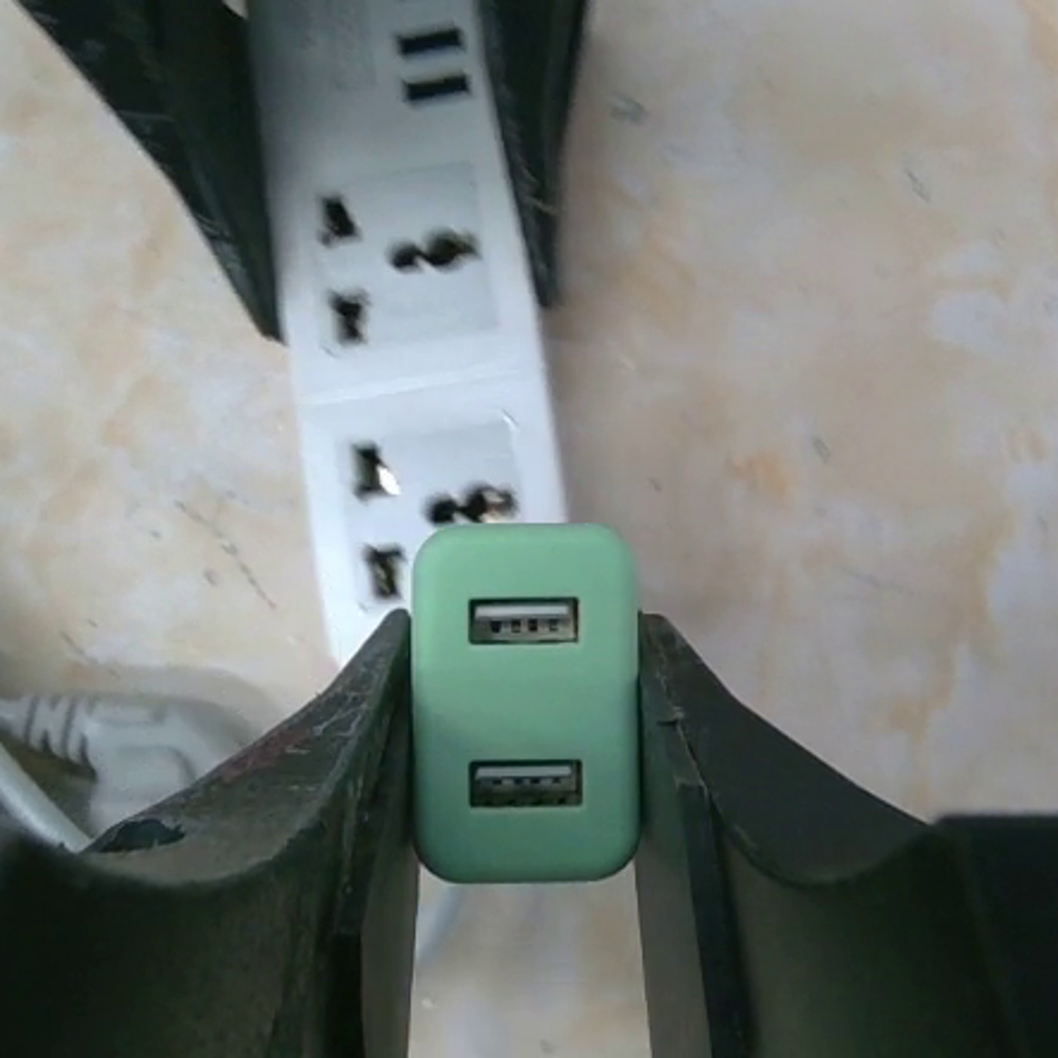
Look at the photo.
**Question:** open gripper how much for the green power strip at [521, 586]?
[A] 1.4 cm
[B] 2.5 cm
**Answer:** B

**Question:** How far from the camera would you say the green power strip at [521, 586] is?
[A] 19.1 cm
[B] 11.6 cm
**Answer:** B

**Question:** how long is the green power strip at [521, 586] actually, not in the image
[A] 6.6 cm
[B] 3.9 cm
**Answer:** B

